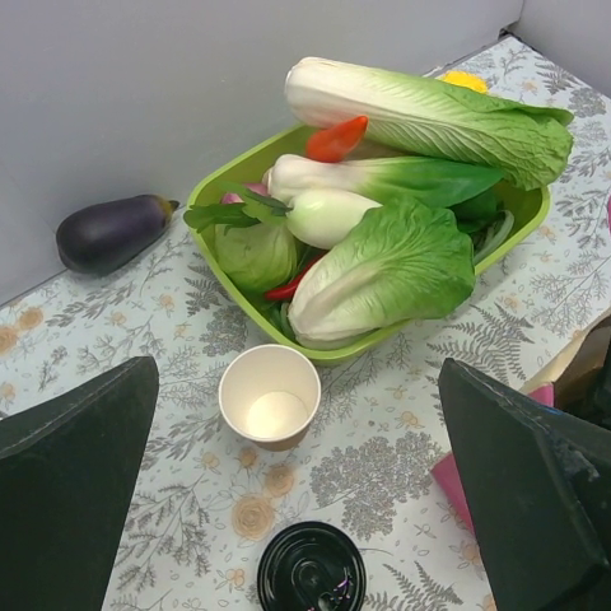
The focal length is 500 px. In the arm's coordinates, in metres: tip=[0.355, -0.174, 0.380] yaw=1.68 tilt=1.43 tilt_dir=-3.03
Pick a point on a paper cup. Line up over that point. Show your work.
Paper cup: pixel (269, 385)
Where the gripper would land: (314, 532)
Gap right in the image ≈ -0.043 m
Gap up in the image ≈ 0.136 m
Image right, in the arm's axes = (cos(yaw), sin(yaw)) = (cos(1.68), sin(1.68)) = (-0.109, 0.994)
Image up, in the arm's axes = (-sin(yaw), cos(yaw)) = (-0.994, -0.109)
Move = gap right × image right + gap up × image up = -0.043 × (-0.109, 0.994) + 0.136 × (-0.994, -0.109) = (-0.130, -0.058) m
Target = tip + move = (0.355, -0.174) + (-0.130, -0.058) = (0.225, -0.232) m
Length of the move = √((-0.130)² + (-0.058)²) = 0.142 m
Lined up before the move (within 0.02 m)? 0.142 ≥ 0.02, so no
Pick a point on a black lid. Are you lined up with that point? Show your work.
Black lid: pixel (311, 565)
Where the gripper would land: (314, 532)
Gap right in the image ≈ -0.003 m
Gap up in the image ≈ -0.025 m
Image right, in the arm's axes = (cos(yaw), sin(yaw)) = (cos(1.68), sin(1.68)) = (-0.109, 0.994)
Image up, in the arm's axes = (-sin(yaw), cos(yaw)) = (-0.994, -0.109)
Move = gap right × image right + gap up × image up = -0.003 × (-0.109, 0.994) + (-0.025) × (-0.994, -0.109) = (0.025, 0.000) m
Target = tip + move = (0.355, -0.174) + (0.025, 0.000) = (0.380, -0.174) m
Length of the move = √(0.025² + 0.000²) = 0.025 m
Lined up (within 0.02 m)? 0.025 ≥ 0.02, so no
